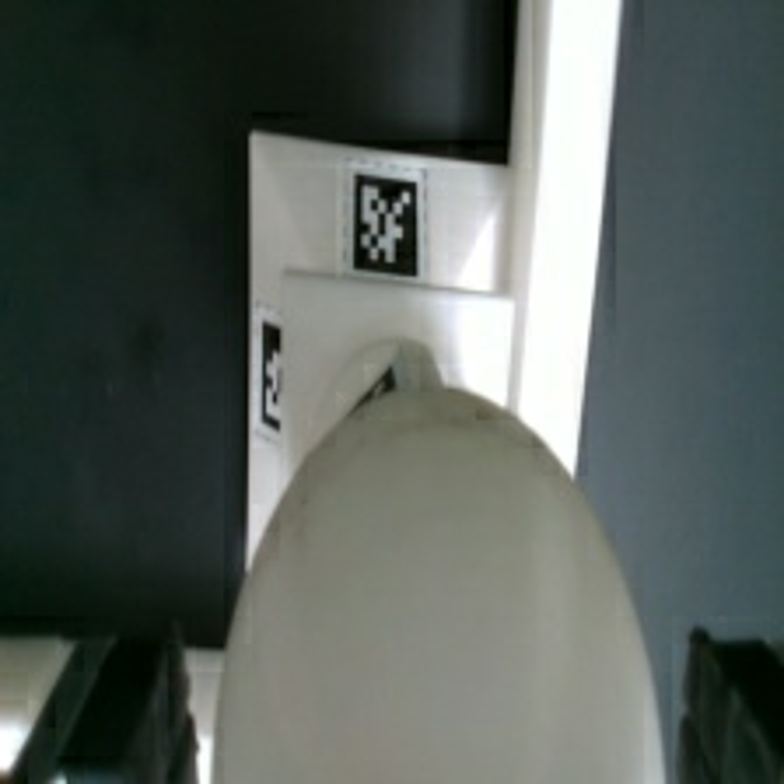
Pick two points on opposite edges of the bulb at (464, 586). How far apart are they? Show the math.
Real size ~ 4.8 cm
Endpoints: (246, 586), (624, 586)
Size in pixels = 624 - 246 = 378 px
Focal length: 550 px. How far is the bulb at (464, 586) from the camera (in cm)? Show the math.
Depth = focal length * real size / size in pixels = 550 * 4.8 / 378 = 7.0 cm
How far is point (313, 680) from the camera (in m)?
0.063
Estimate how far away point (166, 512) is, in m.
0.193
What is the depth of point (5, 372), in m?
0.180
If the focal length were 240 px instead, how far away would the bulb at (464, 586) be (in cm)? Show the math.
Depth = focal length * real size / size in pixels = 240 * 4.8 / 378 = 3.0 cm
